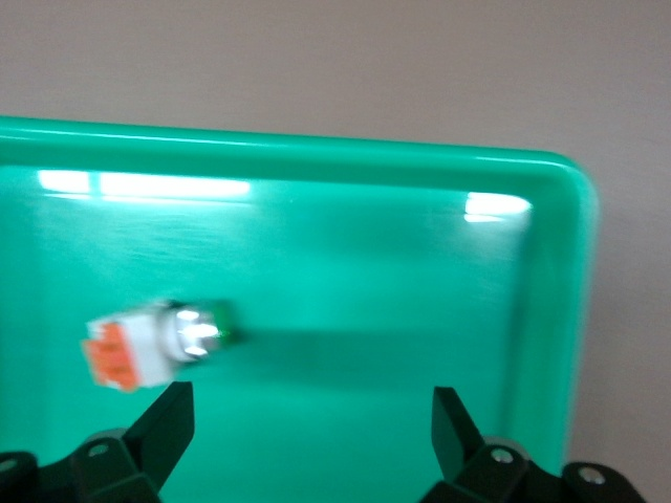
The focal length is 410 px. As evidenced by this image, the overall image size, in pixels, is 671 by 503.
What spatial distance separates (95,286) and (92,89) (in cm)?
10.4

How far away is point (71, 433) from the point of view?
0.23 metres

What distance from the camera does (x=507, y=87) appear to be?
0.22 m

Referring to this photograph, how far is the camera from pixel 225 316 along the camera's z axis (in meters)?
0.23

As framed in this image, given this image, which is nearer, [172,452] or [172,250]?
[172,452]

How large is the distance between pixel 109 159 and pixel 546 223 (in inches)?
9.23

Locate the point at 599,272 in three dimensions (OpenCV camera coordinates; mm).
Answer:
(156, 10, 241)

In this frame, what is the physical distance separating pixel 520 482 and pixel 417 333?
14.1cm

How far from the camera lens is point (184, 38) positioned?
0.684 ft

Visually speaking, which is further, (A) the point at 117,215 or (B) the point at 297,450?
(B) the point at 297,450

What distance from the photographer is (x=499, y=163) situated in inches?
7.99

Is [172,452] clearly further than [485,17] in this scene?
No

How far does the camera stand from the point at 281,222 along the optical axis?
0.732 ft

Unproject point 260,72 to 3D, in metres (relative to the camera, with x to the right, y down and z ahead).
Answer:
(-0.041, -0.097, 0.213)

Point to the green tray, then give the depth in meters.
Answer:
(316, 147), 0.196 meters

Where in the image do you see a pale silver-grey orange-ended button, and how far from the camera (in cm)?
[158, 346], 19.8 cm

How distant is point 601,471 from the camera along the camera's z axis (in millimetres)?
96

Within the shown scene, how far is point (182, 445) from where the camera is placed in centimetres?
14.2

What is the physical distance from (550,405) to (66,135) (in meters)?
0.28
